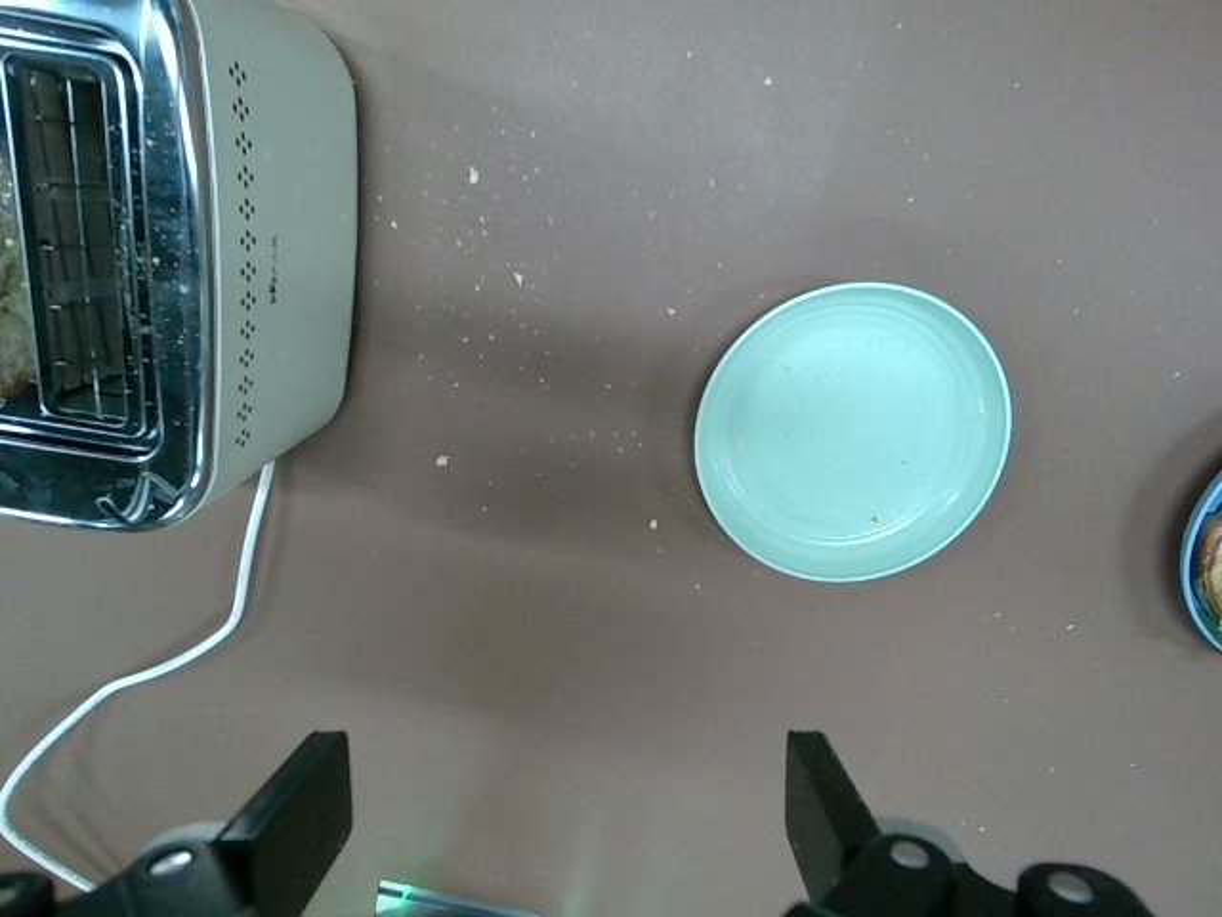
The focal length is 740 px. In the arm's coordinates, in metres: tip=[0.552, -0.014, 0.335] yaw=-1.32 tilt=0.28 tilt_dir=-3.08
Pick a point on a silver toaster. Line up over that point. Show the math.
Silver toaster: at (172, 249)
Going straight down, the gripper lands at: (628, 377)
Gap right in the picture ~ -0.171 m
Gap up in the picture ~ 0.098 m
Picture right, in the arm's axes = (cos(yaw), sin(yaw)) = (cos(-1.32), sin(-1.32)) = (0.248, -0.969)
Picture up, in the arm's axes = (-sin(yaw), cos(yaw)) = (0.969, 0.248)
Move = gap right * picture right + gap up * picture up = -0.171 * (0.248, -0.969) + 0.098 * (0.969, 0.248) = (0.053, 0.190) m
Target = tip + move = (0.552, -0.014) + (0.053, 0.190) = (0.605, 0.176) m
Length of the move = sqrt(0.053**2 + 0.190**2) = 0.197 m
Lined up before the move (within 0.02 m)? 0.197 >= 0.02, so no
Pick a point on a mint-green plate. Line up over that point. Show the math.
Mint-green plate: at (854, 434)
Going straight down, the gripper lands at: (628, 377)
Gap right in the picture ~ 0.148 m
Gap up in the picture ~ -0.039 m
Picture right, in the arm's axes = (cos(yaw), sin(yaw)) = (cos(-1.32), sin(-1.32)) = (0.248, -0.969)
Picture up, in the arm's axes = (-sin(yaw), cos(yaw)) = (0.969, 0.248)
Move = gap right * picture right + gap up * picture up = 0.148 * (0.248, -0.969) + (-0.039) * (0.969, 0.248) = (-0.001, -0.153) m
Target = tip + move = (0.552, -0.014) + (-0.001, -0.153) = (0.551, -0.167) m
Length of the move = sqrt((-0.001)**2 + (-0.153)**2) = 0.153 m
Lined up before the move (within 0.02 m)? 0.153 >= 0.02, so no
